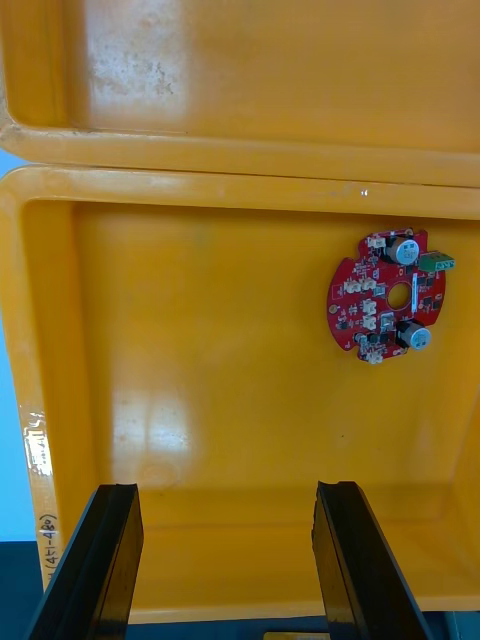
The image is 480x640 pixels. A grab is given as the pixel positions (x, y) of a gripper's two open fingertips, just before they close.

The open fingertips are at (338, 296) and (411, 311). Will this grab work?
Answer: No

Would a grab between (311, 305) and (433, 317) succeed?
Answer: Yes

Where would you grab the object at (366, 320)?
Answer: [[315, 289], [431, 319]]

